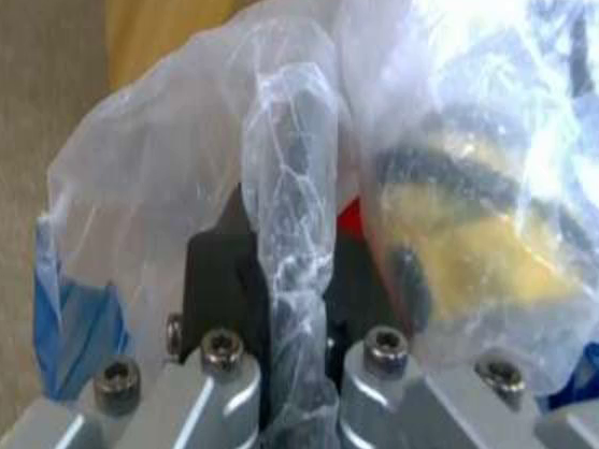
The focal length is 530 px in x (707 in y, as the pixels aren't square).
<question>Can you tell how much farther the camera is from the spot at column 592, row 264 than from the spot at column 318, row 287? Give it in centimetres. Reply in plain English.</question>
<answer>by 2.6 cm</answer>
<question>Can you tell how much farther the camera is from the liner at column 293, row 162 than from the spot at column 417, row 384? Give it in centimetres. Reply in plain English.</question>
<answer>by 2.3 cm</answer>
